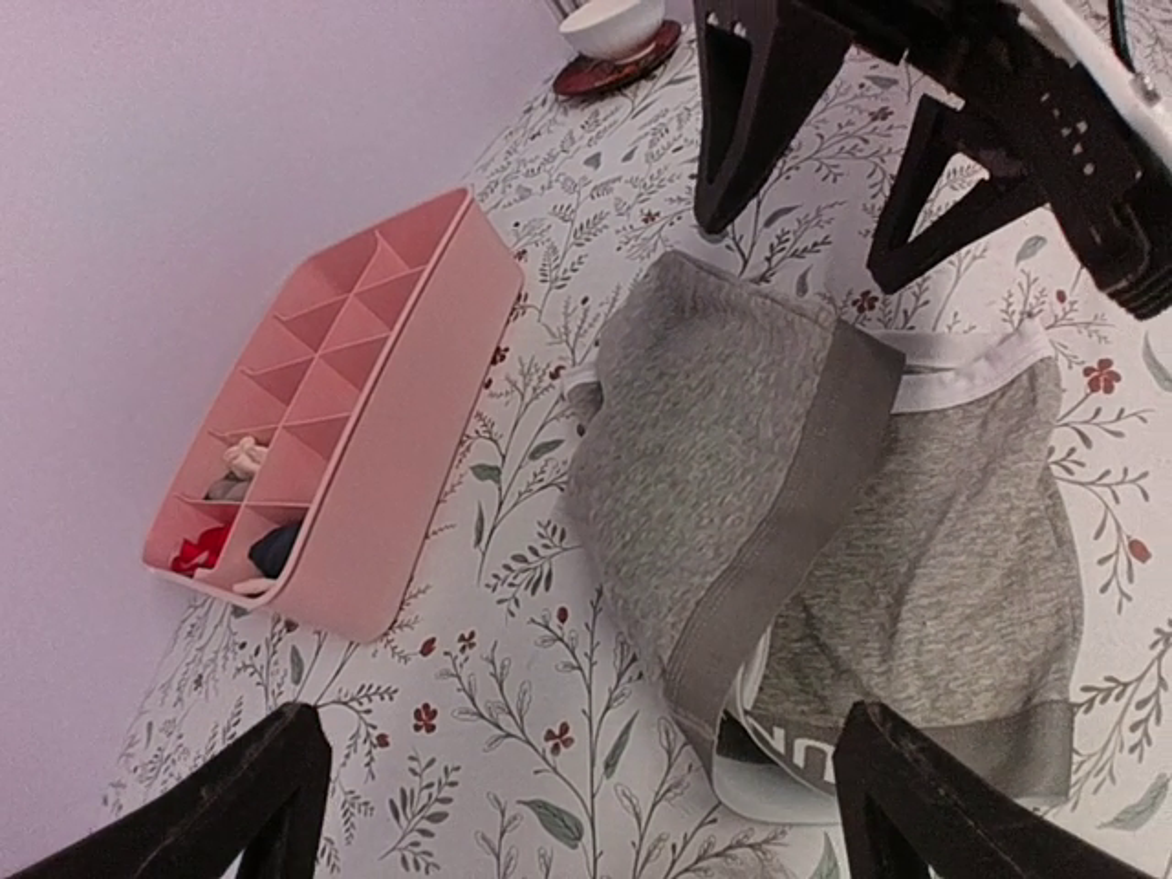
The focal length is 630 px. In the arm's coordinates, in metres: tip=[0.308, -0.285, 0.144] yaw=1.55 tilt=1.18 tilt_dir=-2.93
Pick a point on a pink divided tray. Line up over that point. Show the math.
Pink divided tray: at (416, 315)
Where the gripper would land: (773, 792)
Gap right in the image: about -0.144 m
Gap up in the image: about 0.250 m
Image right, in the arm's axes = (cos(yaw), sin(yaw)) = (cos(1.55), sin(1.55)) = (0.021, 1.000)
Image up, in the arm's axes = (-sin(yaw), cos(yaw)) = (-1.000, 0.021)
Move = gap right * image right + gap up * image up = -0.144 * (0.021, 1.000) + 0.250 * (-1.000, 0.021) = (-0.253, -0.139) m
Goal = tip + move = (0.308, -0.285) + (-0.253, -0.139) = (0.055, -0.424) m
Length of the move = sqrt((-0.253)^2 + (-0.139)^2) = 0.289 m
Already lined up (within 0.02 m)? 0.289 >= 0.02, so no
